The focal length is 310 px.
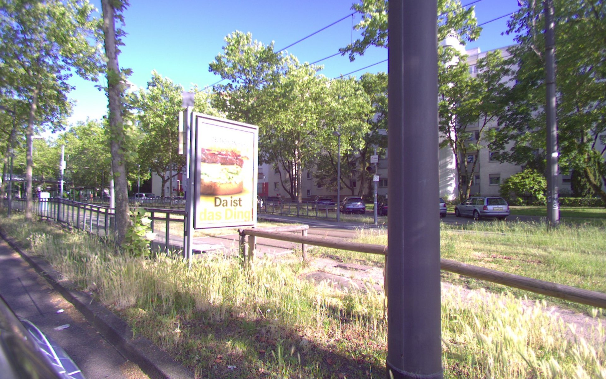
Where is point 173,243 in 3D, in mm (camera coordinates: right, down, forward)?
(-3534, 1503, 8890)

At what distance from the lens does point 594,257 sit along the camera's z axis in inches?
260

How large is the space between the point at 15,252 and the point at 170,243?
3.71 m

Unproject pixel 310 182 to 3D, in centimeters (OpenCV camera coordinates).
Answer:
(204, -99, 5381)

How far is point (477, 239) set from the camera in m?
9.67

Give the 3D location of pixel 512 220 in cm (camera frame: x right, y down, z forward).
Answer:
(1307, 193, 1926)

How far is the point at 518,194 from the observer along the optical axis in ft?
107

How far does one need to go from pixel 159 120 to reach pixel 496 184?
38.0m

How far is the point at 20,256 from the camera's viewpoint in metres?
7.35

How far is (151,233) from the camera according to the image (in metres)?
5.45

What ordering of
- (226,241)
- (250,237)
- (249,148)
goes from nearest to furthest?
(249,148) → (226,241) → (250,237)

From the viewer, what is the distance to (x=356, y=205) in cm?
2583

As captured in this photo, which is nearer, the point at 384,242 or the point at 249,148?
the point at 249,148

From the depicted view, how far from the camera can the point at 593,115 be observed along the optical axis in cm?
1935

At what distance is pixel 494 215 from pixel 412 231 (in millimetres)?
10572

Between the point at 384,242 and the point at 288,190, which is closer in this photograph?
the point at 384,242

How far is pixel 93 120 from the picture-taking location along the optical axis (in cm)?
4892

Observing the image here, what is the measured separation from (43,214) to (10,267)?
947cm

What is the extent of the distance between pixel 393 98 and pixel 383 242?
7.05 metres

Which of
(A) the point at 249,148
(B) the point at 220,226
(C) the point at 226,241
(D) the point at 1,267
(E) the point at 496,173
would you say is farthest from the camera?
(E) the point at 496,173

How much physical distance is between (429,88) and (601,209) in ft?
103

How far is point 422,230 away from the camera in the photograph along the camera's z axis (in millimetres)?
11106

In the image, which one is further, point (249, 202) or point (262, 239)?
point (262, 239)
